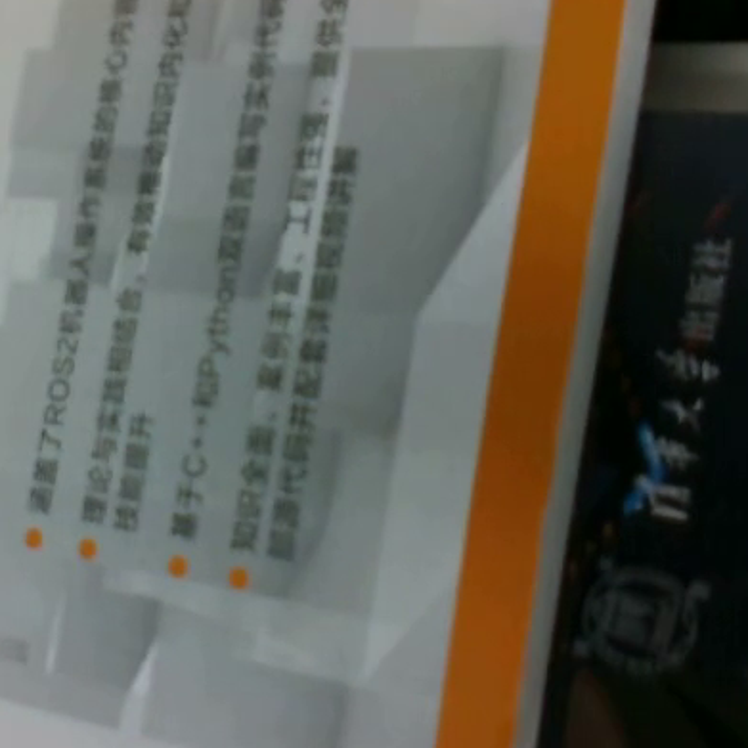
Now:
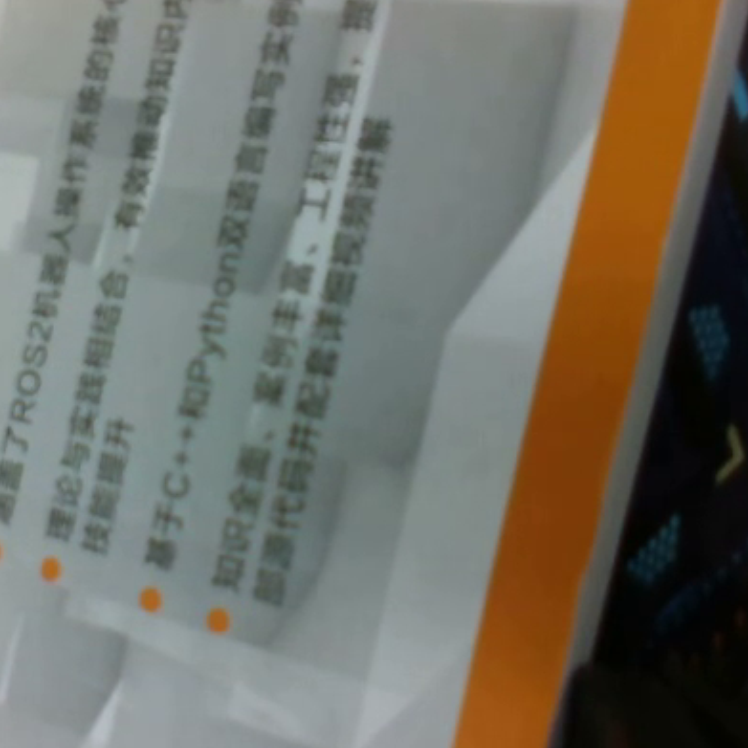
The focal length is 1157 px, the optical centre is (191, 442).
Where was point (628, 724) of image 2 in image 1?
on the gripper
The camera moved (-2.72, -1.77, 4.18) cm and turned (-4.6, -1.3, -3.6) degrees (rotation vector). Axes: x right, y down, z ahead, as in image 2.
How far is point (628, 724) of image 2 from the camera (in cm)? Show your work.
Same point in image 1: it moves with the camera, so can't triangulate
Estimated depth: about 10.1 cm
